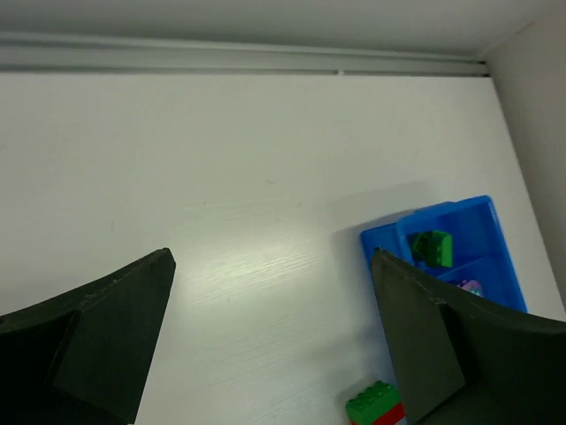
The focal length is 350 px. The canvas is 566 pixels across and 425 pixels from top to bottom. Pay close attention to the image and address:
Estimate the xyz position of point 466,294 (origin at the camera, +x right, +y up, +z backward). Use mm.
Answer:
(48, -22, -92)

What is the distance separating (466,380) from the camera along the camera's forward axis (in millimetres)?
71

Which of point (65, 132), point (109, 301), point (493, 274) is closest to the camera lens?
point (109, 301)

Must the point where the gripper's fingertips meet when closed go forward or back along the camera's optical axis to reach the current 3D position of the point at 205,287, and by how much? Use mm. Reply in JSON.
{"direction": "forward", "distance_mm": 252}

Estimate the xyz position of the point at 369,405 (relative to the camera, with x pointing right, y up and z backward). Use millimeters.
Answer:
(103, -240, -429)

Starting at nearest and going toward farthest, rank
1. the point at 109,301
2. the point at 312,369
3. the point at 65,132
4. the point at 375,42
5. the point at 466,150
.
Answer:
the point at 109,301
the point at 65,132
the point at 312,369
the point at 375,42
the point at 466,150

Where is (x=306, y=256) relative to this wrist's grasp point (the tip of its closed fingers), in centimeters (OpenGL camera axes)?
(3.4, -4.0, -31.6)

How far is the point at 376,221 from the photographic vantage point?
52.8 centimetres

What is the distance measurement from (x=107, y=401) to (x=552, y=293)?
0.831 metres

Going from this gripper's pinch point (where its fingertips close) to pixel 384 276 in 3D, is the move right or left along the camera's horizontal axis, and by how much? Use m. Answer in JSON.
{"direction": "right", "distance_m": 0.043}

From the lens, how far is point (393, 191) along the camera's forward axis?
0.556 metres

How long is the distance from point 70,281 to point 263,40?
1.331ft

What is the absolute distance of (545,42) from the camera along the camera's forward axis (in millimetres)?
660

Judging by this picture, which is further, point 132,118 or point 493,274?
point 493,274

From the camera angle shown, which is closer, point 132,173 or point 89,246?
point 89,246

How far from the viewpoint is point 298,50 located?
1.763ft

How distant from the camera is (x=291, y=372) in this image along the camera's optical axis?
1.390ft

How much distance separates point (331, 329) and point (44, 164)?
386mm

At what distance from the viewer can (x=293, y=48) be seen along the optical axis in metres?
0.534

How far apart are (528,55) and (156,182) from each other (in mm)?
750

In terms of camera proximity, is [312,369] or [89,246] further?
[312,369]

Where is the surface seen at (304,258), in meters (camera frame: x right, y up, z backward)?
(0.024, -0.061, -0.463)

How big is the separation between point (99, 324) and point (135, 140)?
0.355 metres

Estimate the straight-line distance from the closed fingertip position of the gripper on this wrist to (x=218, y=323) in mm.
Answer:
282

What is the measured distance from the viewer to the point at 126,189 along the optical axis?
1.267 feet

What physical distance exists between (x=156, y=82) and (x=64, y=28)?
0.359 ft

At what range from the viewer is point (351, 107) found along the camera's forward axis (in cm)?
55.5
